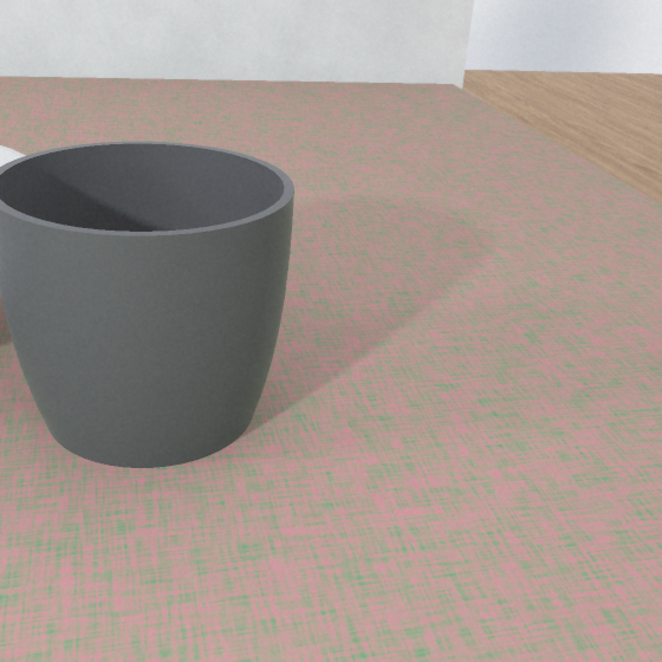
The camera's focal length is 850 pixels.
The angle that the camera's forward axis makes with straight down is 63°.
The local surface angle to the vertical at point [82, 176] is 1°.
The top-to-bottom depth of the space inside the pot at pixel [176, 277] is 8.6 centimeters.
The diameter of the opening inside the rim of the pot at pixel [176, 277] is 9.3 centimeters.
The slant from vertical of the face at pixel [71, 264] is 0°.
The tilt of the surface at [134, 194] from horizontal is 88°.
